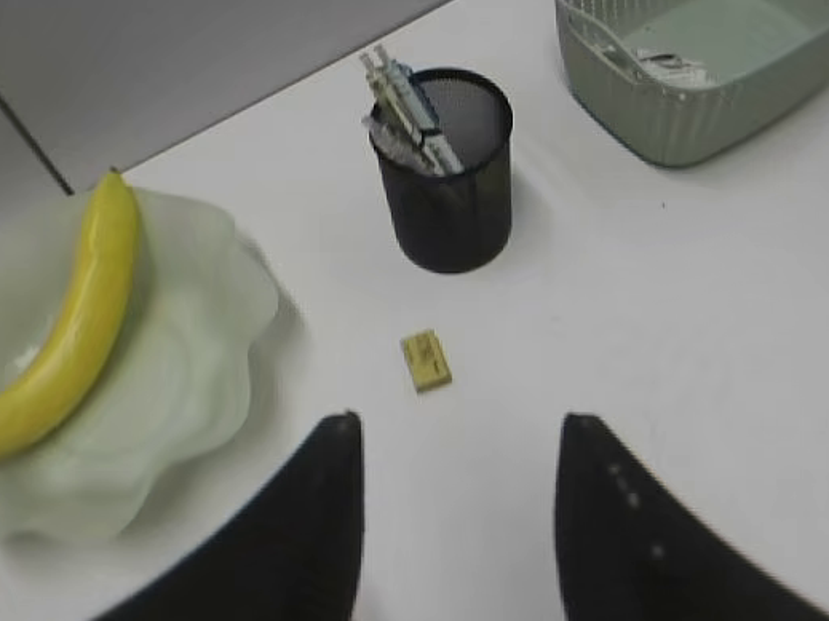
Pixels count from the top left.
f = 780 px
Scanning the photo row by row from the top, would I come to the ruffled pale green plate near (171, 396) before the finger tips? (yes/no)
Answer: Yes.
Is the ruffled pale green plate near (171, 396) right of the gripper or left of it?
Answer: Left, that's it.
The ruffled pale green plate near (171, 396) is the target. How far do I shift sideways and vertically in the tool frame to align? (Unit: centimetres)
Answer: It's 16.4 cm to the left and 16.8 cm down in the gripper's frame.
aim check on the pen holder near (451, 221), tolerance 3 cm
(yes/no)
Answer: no
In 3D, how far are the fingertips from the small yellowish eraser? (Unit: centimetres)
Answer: approx 33.7 cm
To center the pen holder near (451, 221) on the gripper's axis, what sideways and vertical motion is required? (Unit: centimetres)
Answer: The in-plane displacement from the gripper axis to the pen holder near (451, 221) amounts to 0.2 cm to the right and 6.5 cm down.
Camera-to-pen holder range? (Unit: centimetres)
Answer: I'd estimate 45.1 cm.
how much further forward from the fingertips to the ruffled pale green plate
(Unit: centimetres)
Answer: Roughly 30.7 cm ahead of the tips.
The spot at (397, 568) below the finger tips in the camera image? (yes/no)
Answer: Yes.
